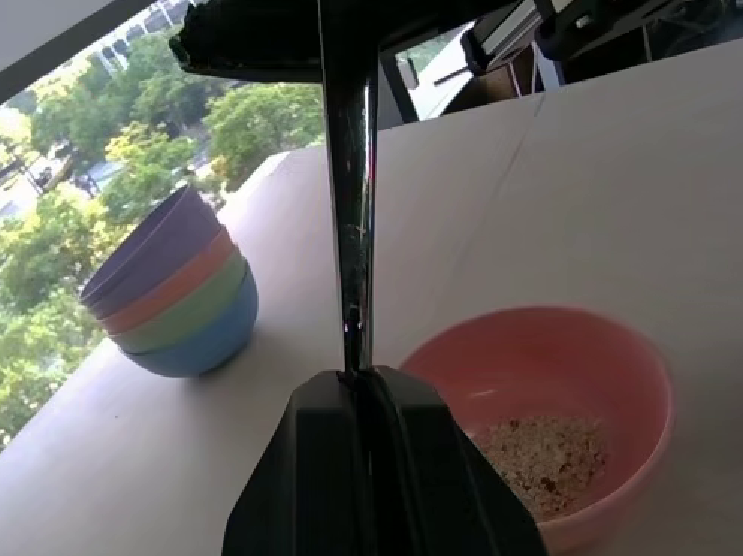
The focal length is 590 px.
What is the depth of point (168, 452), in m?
0.411
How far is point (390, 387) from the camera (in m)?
0.081
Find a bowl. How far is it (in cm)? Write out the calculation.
Location: (213, 344)
Edge pixels: (151, 372), (257, 301)
Span in pixels = √((257 − 151)² + (372 − 301)²) = 128 px
Actual span ≈ 10.3 cm
Distance = focal length × actual span ÷ span in pixels = 590 × 10.3 ÷ 128 = 47.5 cm
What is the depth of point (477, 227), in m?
0.435
